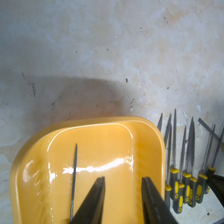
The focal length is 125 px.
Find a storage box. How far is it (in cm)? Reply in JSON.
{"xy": [107, 135], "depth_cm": 20.3}
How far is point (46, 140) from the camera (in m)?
0.17
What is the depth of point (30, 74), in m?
0.16
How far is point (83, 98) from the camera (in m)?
0.19
